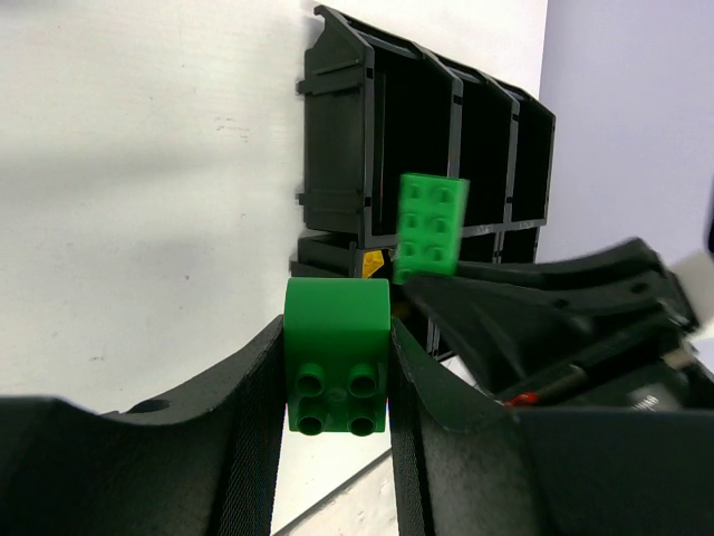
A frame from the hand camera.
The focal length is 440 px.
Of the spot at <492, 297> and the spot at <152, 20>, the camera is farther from the spot at <152, 20>.
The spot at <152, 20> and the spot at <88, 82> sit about 5.7 centimeters from each other.
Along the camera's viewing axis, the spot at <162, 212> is 29.3 centimeters out.
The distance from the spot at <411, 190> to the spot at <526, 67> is 53.1 centimeters.
